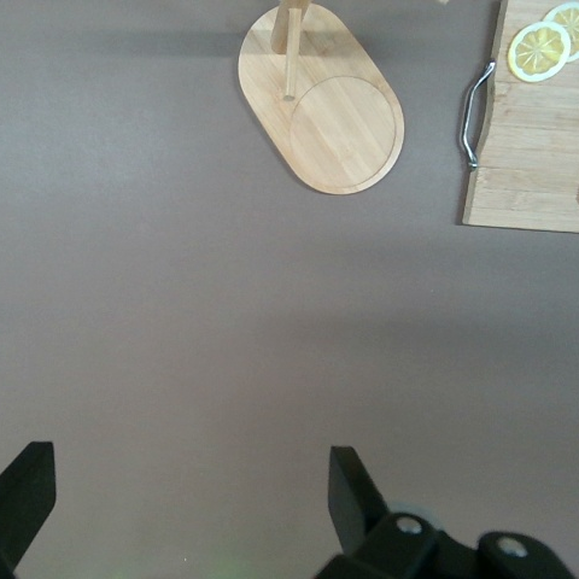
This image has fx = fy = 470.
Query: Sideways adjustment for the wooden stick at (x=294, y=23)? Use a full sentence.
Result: The sideways correction needed to align the end effector with the wooden stick at (x=294, y=23) is 0.069 m to the right.
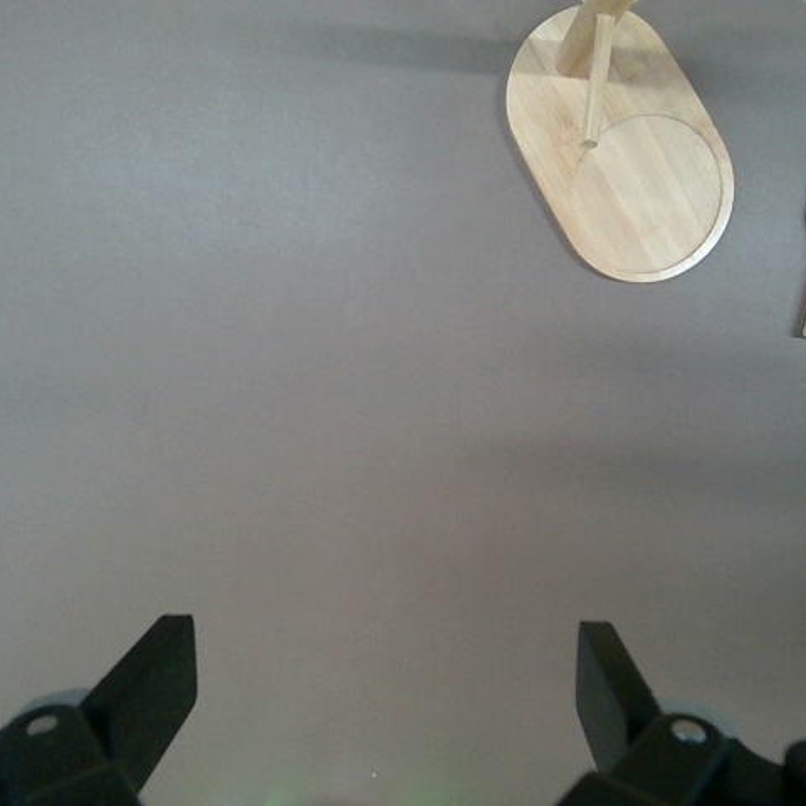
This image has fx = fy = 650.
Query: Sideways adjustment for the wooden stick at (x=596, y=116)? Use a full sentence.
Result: The sideways correction needed to align the end effector with the wooden stick at (x=596, y=116) is 0.104 m to the right.
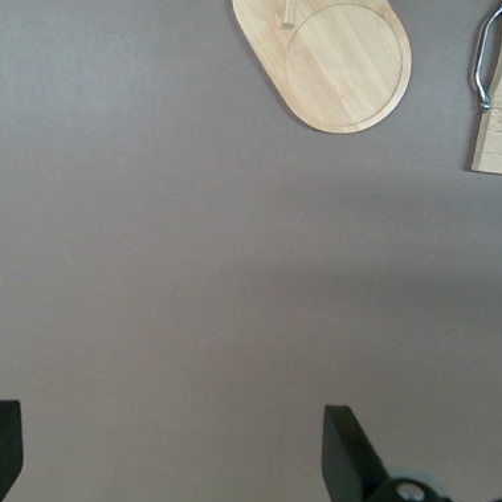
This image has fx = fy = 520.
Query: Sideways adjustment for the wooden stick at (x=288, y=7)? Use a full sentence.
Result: The sideways correction needed to align the end effector with the wooden stick at (x=288, y=7) is 0.070 m to the right.
